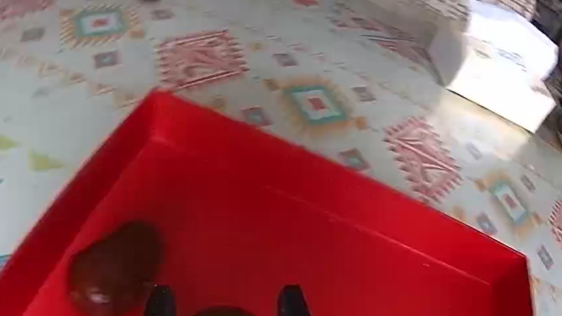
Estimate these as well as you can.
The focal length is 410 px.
Hey, which is nearer the camera, the red tray near (428, 299) or the dark brown wrinkled date near (113, 275)?
Answer: dark brown wrinkled date
Confirm or deny: the dark brown wrinkled date near (113, 275) is wider than 6.6 centimeters. True or false?
Answer: False.
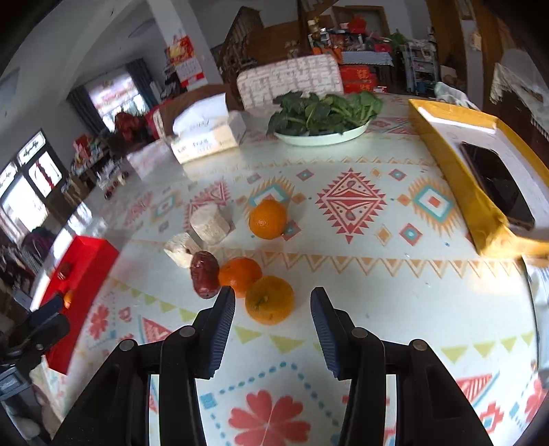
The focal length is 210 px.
Hey, which is nearer the camera, the orange near (269, 299) or the tissue box near (193, 146)?
Answer: orange
Confirm or deny: the orange near (269, 299) is wider than 2 centimeters. True or false?
Answer: True.
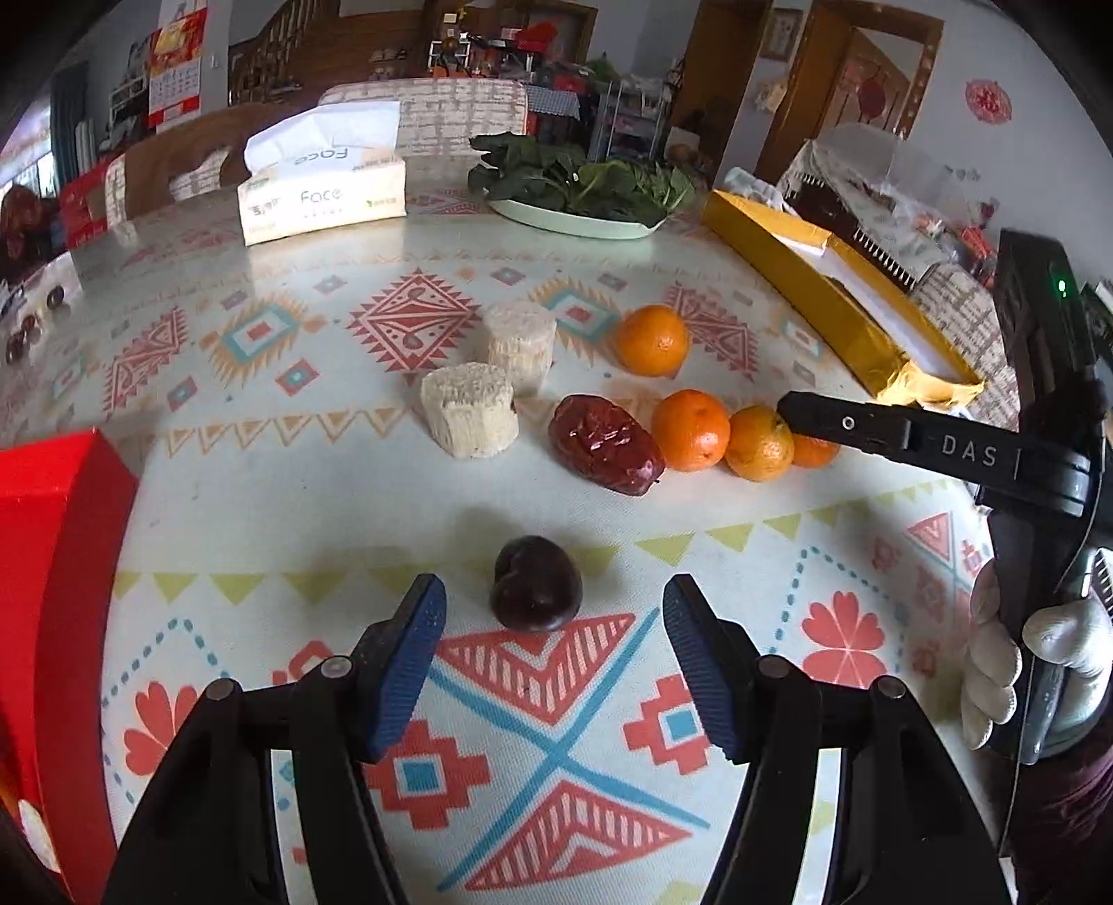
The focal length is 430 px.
Hey, which is nearer the camera, the dark round fruit near (539, 589) or the small orange fruit near (689, 429)?
Answer: dark round fruit
